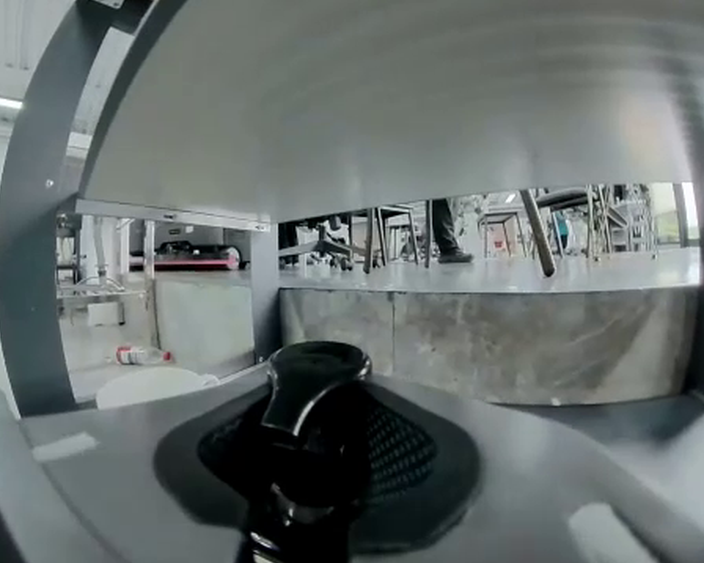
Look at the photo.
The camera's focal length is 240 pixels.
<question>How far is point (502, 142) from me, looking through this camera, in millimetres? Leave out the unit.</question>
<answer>123</answer>
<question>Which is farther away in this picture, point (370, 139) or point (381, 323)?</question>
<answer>point (381, 323)</answer>
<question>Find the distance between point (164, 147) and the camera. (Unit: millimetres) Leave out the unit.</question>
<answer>97</answer>
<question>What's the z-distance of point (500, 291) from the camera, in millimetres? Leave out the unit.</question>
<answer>269</answer>
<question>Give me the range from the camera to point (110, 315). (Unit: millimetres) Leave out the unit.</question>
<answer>978</answer>
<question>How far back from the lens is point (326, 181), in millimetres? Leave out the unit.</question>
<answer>193</answer>
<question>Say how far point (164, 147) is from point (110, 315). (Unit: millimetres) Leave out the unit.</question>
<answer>1576</answer>
